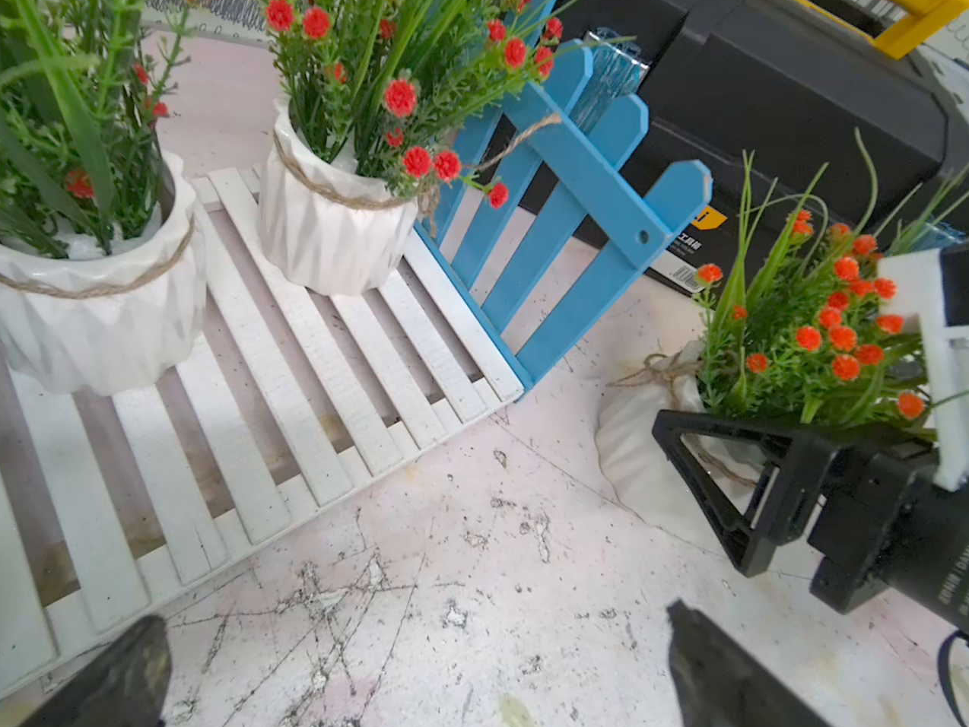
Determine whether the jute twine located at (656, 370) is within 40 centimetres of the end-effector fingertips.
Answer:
yes
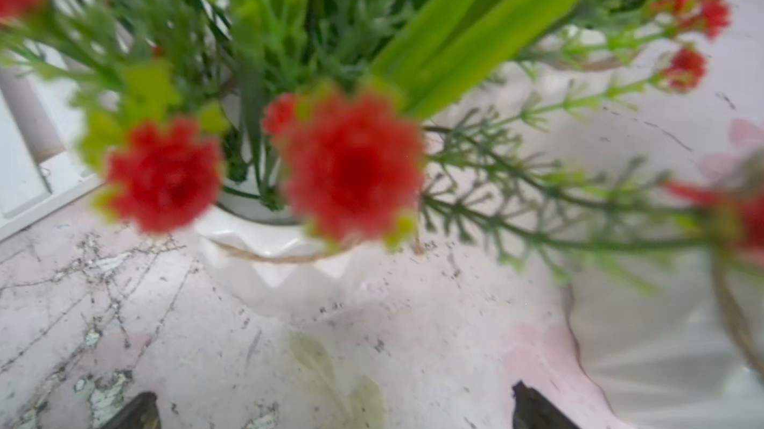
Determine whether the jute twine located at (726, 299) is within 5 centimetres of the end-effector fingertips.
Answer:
no
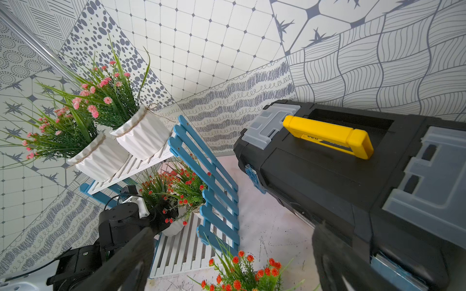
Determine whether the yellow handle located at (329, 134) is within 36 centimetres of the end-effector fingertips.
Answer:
yes
